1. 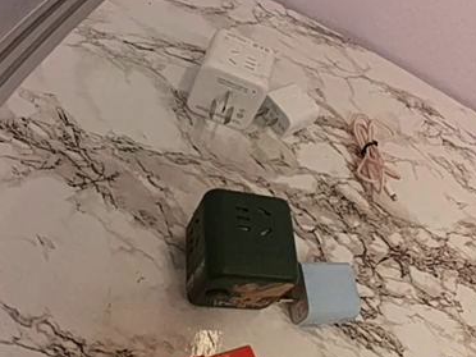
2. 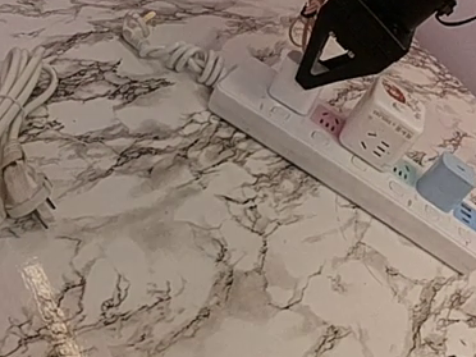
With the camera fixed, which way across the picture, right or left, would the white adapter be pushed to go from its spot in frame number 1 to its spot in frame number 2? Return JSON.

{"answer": "right"}

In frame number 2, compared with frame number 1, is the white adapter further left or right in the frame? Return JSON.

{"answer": "right"}

